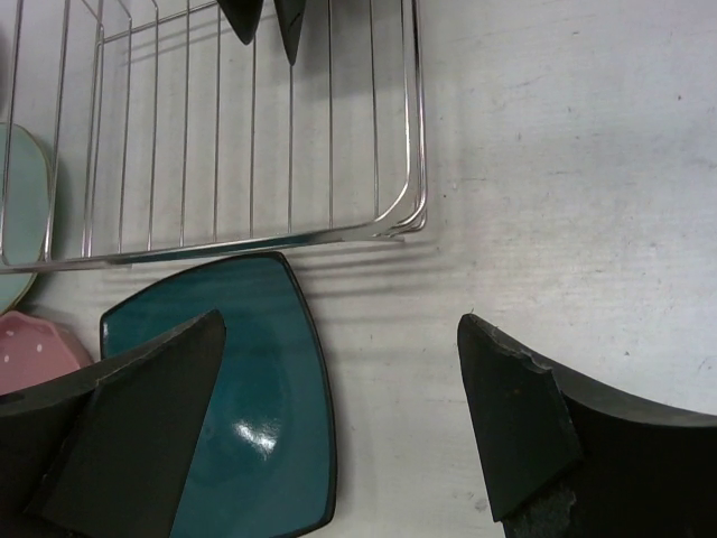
Input: Tell the distance of the fingers tips to the white teal-rimmed plate @ (28, 196).
A. 27 cm
B. 18 cm
C. 64 cm
D. 42 cm
Output: D. 42 cm
Input: Is the teal square plate @ (262, 471) inside 30 cm of the manipulator's finger tips?
A. No
B. Yes
Output: B. Yes
